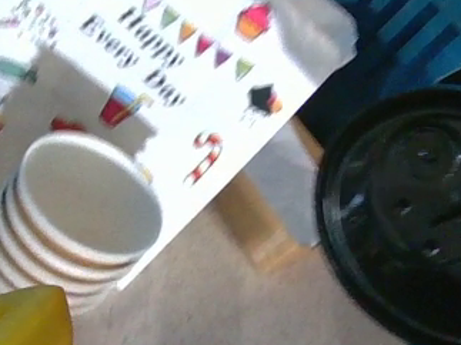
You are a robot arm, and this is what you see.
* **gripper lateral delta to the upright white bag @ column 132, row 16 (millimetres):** 91 to the left
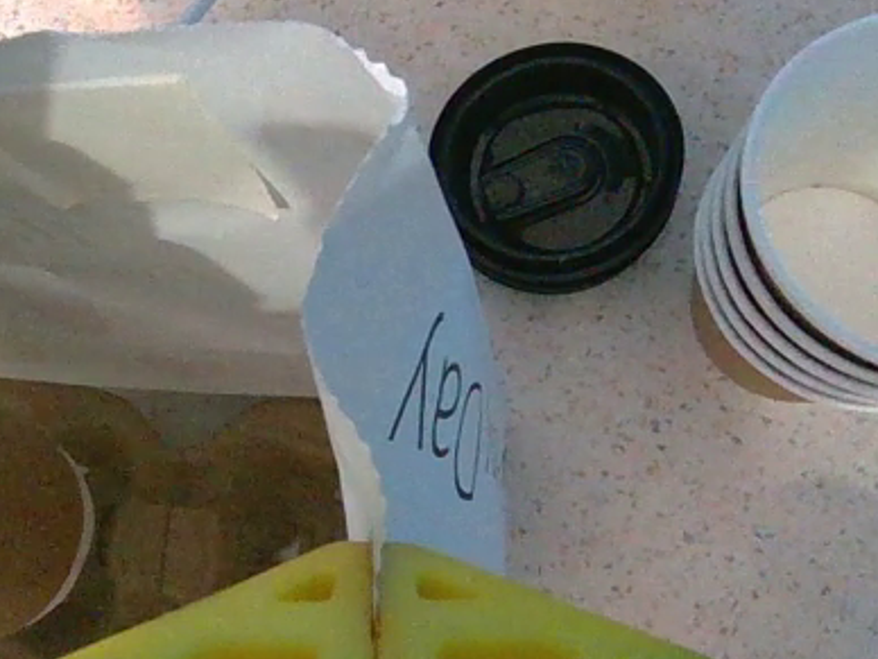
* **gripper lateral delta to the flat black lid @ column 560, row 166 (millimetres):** 72 to the right
